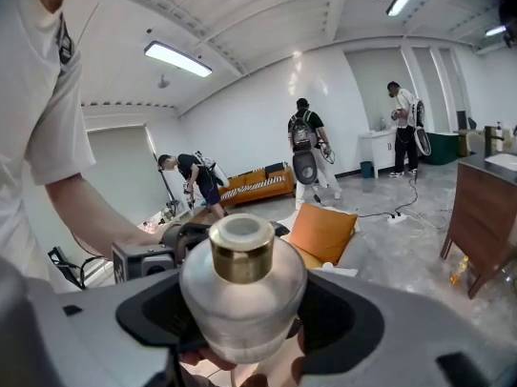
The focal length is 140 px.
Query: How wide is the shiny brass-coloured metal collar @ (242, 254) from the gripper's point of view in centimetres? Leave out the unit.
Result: 2.7
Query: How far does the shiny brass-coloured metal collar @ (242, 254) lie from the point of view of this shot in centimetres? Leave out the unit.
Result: 5.8
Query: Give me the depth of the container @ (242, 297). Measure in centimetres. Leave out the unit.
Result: 5.9
